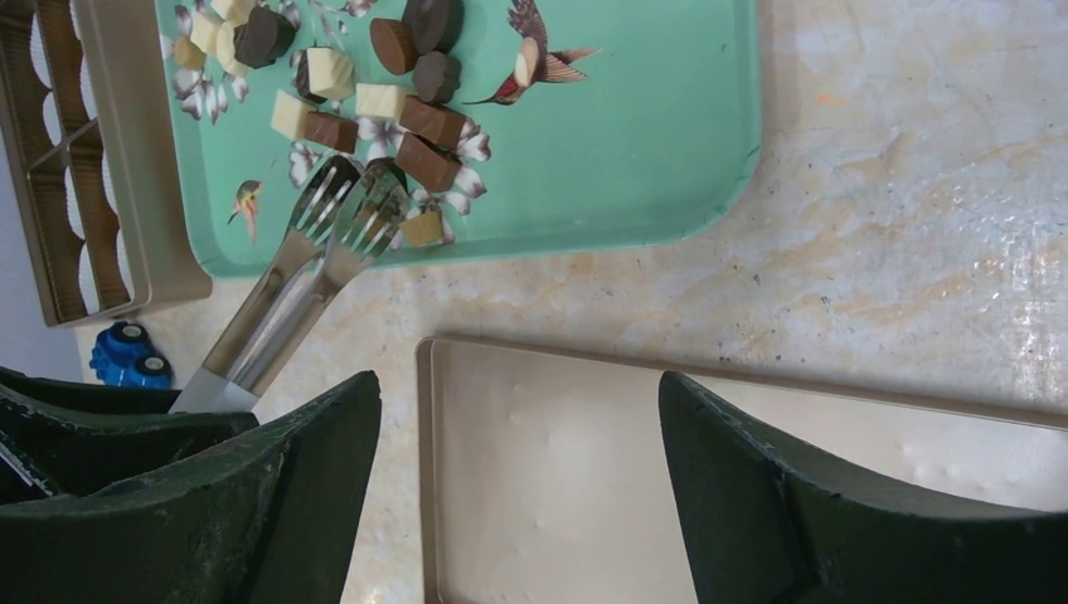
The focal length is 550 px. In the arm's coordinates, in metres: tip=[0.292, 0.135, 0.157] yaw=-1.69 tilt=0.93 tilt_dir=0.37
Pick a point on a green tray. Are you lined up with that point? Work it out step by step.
Green tray: at (617, 166)
Spot straight below the gripper: (676, 327)
Offset right in the image ≈ -0.030 m
Offset up in the image ≈ 0.079 m
Image right, in the arm's axes = (cos(yaw), sin(yaw)) = (cos(-1.69), sin(-1.69)) = (-0.119, -0.993)
Image up, in the arm's axes = (-sin(yaw), cos(yaw)) = (0.993, -0.119)
Move = offset right * image right + offset up * image up = -0.030 * (-0.119, -0.993) + 0.079 * (0.993, -0.119) = (0.082, 0.020) m
Target = tip + move = (0.292, 0.135) + (0.082, 0.020) = (0.374, 0.155) m
Distance to move = sqrt(0.082^2 + 0.020^2) = 0.084 m
Lined up (within 0.02 m)? 0.084 >= 0.02, so no
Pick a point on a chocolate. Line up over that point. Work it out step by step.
Chocolate: at (435, 78)
Spot straight below the gripper: (676, 327)
Offset right in the image ≈ -0.129 m
Offset up in the image ≈ 0.132 m
Image right, in the arm's axes = (cos(yaw), sin(yaw)) = (cos(-1.69), sin(-1.69)) = (-0.119, -0.993)
Image up, in the arm's axes = (-sin(yaw), cos(yaw)) = (0.993, -0.119)
Move = offset right * image right + offset up * image up = -0.129 * (-0.119, -0.993) + 0.132 * (0.993, -0.119) = (0.146, 0.112) m
Target = tip + move = (0.292, 0.135) + (0.146, 0.112) = (0.438, 0.247) m
Distance to move = sqrt(0.146^2 + 0.112^2) = 0.184 m
Lined up before moving (within 0.02 m)? 0.184 >= 0.02, so no
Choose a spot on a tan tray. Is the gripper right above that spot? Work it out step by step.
Tan tray: at (547, 500)
Spot straight below the gripper: (676, 327)
Offset right in the image ≈ -0.075 m
Offset up in the image ≈ -0.109 m
Image right, in the arm's axes = (cos(yaw), sin(yaw)) = (cos(-1.69), sin(-1.69)) = (-0.119, -0.993)
Image up, in the arm's axes = (-sin(yaw), cos(yaw)) = (0.993, -0.119)
Move = offset right * image right + offset up * image up = -0.075 * (-0.119, -0.993) + (-0.109) * (0.993, -0.119) = (-0.099, 0.087) m
Target = tip + move = (0.292, 0.135) + (-0.099, 0.087) = (0.193, 0.222) m
Distance to move = sqrt((-0.099)^2 + 0.087^2) = 0.132 m
Lined up (within 0.02 m)? 0.132 >= 0.02, so no
